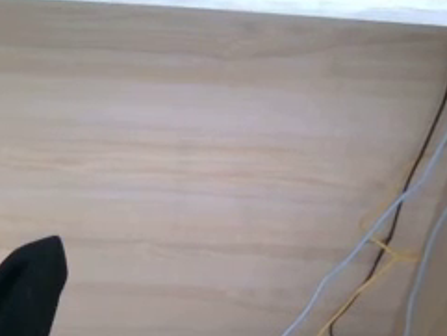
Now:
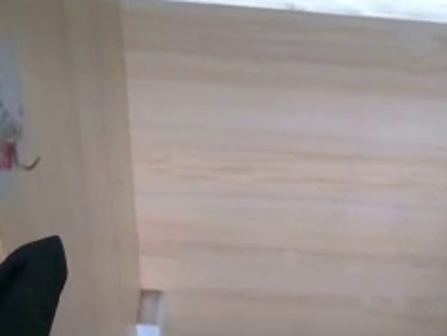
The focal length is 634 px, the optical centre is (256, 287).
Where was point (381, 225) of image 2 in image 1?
[227, 215]
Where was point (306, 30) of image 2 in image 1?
[102, 18]
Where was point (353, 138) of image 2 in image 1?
[176, 126]
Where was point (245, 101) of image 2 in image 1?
[59, 90]
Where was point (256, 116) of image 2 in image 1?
[74, 105]
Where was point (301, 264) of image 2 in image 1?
[156, 255]
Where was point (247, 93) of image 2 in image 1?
[59, 83]
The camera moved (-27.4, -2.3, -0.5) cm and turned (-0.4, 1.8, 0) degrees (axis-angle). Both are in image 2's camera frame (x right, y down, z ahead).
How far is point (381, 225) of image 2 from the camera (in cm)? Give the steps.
In image 1: (227, 215)
Lens distortion: small
Corrected for the turn = (227, 215) rotated by (0.4, -1.8, 0) degrees = (207, 210)
Disparity in x = 207 - 381 = -174 px
Pixels from centre = 207 - 256 = -49 px
Depth = (focal length * move right - pixels from centre * move ahead) / disparity = (634 * (-27.4) - (-49) * (-0.5)) / (-174) = (-17371.6 - 24.5) / (-174) = -17396.1 / (-174) = 100.0 cm
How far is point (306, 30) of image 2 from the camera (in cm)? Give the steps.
In image 1: (102, 18)
Lens distortion: small
Corrected for the turn = (102, 18) rotated by (0.4, -1.8, 0) degrees = (80, 11)
Disparity in x = 80 - 306 = -226 px
Pixels from centre = 80 - 256 = -176 px
Depth = (focal length * move right - pixels from centre * move ahead) / disparity = (634 * (-27.4) - (-176) * (-0.5)) / (-226) = (-17371.6 - 88) / (-226) = -17459.6 / (-226) = 77.3 cm
